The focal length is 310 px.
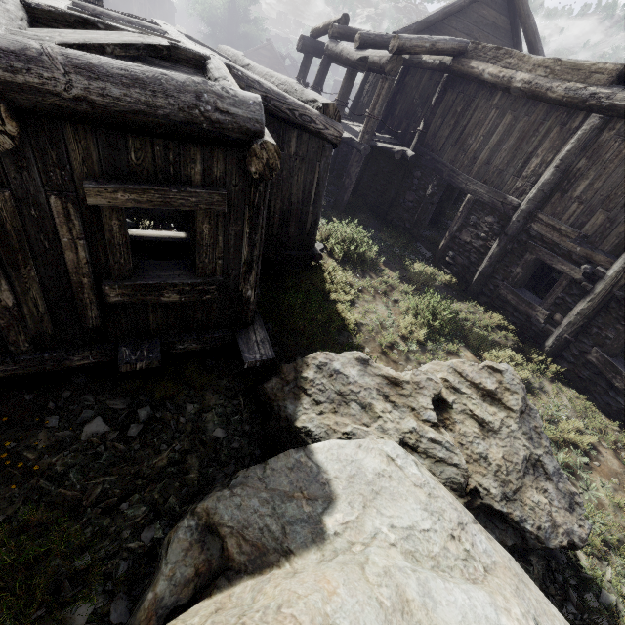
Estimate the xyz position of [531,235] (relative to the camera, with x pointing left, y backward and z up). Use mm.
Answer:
(-5421, -7727, 1895)

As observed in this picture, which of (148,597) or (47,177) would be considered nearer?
(148,597)

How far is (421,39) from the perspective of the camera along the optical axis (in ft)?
28.2

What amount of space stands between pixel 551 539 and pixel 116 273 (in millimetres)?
5745

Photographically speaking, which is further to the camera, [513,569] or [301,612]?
[513,569]

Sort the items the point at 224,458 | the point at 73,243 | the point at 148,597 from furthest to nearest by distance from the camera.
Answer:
the point at 224,458
the point at 73,243
the point at 148,597

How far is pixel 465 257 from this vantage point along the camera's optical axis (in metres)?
9.32

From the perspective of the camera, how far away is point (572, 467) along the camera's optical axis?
5.27 meters

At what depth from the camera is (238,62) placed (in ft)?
30.8

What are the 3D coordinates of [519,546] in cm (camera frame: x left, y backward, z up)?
(-235, -356, -266)

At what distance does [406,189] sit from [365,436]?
10.1 metres

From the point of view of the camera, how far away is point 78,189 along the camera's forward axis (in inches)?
117

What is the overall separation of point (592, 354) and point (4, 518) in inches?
383

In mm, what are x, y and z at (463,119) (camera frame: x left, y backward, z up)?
(-4500, -9320, 5752)

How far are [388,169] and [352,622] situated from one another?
13.1 metres

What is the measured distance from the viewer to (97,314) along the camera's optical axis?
370 centimetres

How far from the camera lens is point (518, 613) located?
2.29 meters

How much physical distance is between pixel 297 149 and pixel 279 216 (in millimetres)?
1317

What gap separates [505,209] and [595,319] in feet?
11.1

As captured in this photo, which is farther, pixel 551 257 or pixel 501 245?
pixel 501 245

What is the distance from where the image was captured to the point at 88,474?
134 inches

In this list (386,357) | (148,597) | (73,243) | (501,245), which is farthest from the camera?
(501,245)

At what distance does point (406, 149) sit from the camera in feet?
35.7
